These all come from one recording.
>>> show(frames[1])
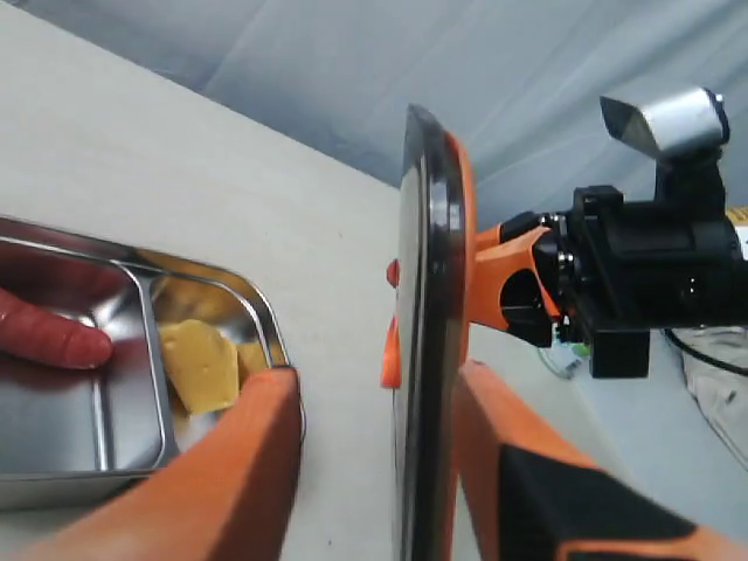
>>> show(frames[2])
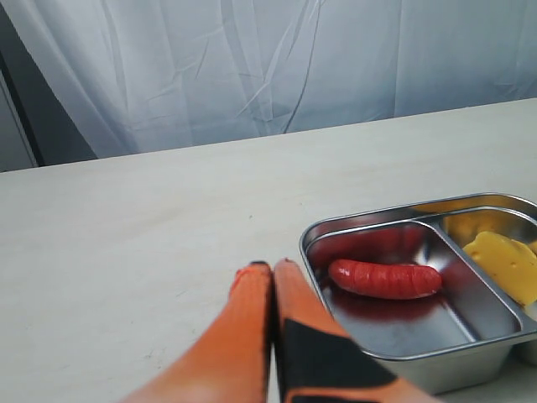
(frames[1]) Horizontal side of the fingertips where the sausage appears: left
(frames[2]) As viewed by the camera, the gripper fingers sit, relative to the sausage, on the left.
